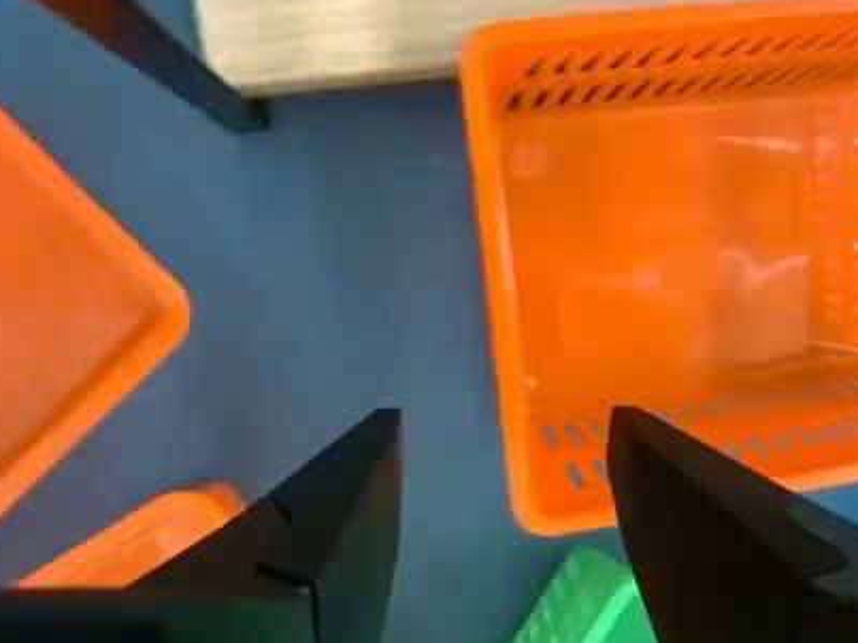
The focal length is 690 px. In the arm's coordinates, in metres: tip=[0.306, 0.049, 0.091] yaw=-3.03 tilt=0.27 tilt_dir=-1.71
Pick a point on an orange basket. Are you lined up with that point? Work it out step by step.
Orange basket: pixel (790, 207)
Where the gripper would land: (494, 402)
Gap right in the image ~ 0.098 m
Gap up in the image ~ 0.048 m
Image right, in the arm's axes = (cos(yaw), sin(yaw)) = (cos(-3.03), sin(-3.03)) = (-0.994, -0.111)
Image up, in the arm's axes = (-sin(yaw), cos(yaw)) = (0.111, -0.994)
Move = gap right * image right + gap up * image up = 0.098 * (-0.994, -0.111) + 0.048 * (0.111, -0.994) = (-0.092, -0.059) m
Goal = tip + move = (0.306, 0.049) + (-0.092, -0.059) = (0.214, -0.010) m
Distance to move = sqrt((-0.092)**2 + (-0.059)**2) = 0.109 m
Lined up (within 0.02 m)? 0.109 >= 0.02, so no
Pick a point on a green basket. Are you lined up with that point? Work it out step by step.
Green basket: pixel (573, 627)
Where the gripper would land: (494, 402)
Gap right in the image ~ 0.023 m
Gap up in the image ~ -0.062 m
Image right, in the arm's axes = (cos(yaw), sin(yaw)) = (cos(-3.03), sin(-3.03)) = (-0.994, -0.111)
Image up, in the arm's axes = (-sin(yaw), cos(yaw)) = (0.111, -0.994)
Move = gap right * image right + gap up * image up = 0.023 * (-0.994, -0.111) + (-0.062) * (0.111, -0.994) = (-0.030, 0.059) m
Goal = tip + move = (0.306, 0.049) + (-0.030, 0.059) = (0.276, 0.108) m
Distance to move = sqrt((-0.030)**2 + 0.059**2) = 0.066 m
Lined up (within 0.02 m)? 0.066 >= 0.02, so no
